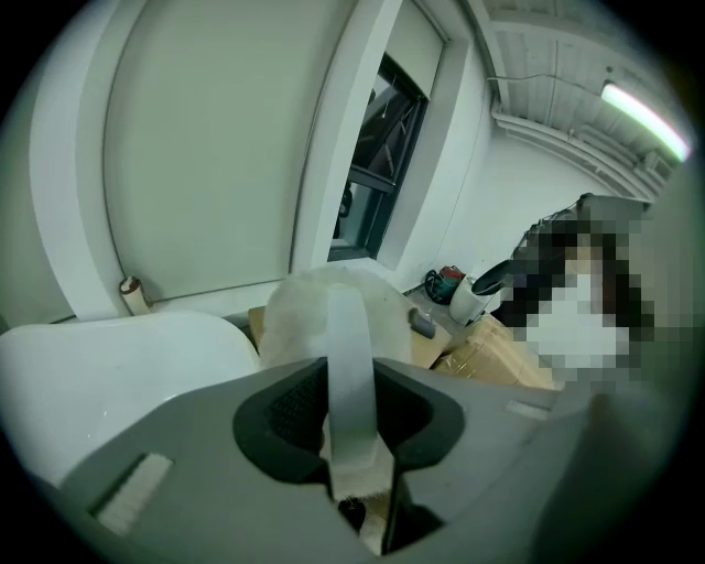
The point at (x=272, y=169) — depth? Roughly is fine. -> about 2 feet
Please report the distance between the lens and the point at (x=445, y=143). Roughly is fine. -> about 3 feet
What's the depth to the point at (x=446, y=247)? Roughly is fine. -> about 7 feet
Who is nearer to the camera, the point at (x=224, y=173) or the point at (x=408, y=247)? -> the point at (x=224, y=173)
